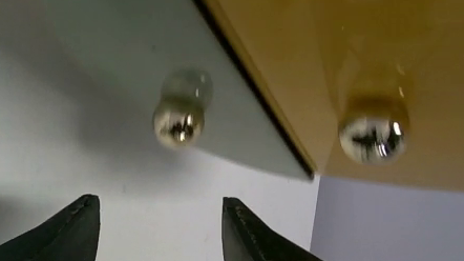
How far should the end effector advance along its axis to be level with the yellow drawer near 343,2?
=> ~1.1 centimetres.
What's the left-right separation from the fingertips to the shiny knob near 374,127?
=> 7.2 centimetres to the right.
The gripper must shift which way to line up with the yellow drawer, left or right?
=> Right.
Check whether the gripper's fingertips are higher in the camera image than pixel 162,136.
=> No.
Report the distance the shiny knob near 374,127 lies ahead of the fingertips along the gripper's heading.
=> ~1.3 centimetres.
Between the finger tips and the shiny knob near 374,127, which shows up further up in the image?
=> The shiny knob near 374,127.
